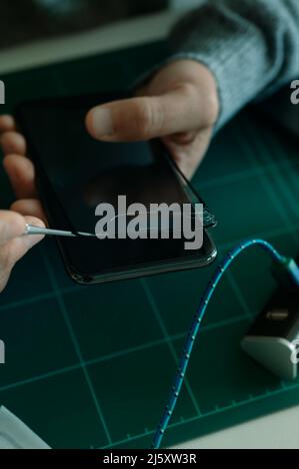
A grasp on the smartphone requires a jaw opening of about 7.5 cm.
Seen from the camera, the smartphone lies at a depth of 53.3 cm.
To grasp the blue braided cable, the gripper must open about 0.4 cm.
